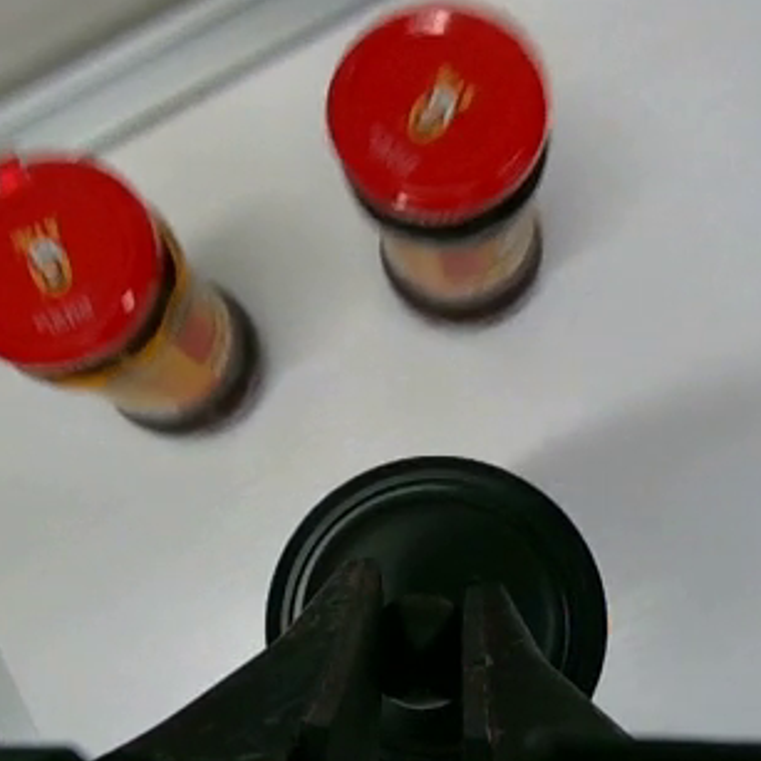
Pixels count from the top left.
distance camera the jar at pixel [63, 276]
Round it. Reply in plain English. Close to 0.28 m.
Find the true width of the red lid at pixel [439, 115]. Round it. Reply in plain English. roughly 0.06 m
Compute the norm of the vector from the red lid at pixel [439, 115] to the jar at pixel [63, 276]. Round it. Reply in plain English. Best guess: 0.12 m.
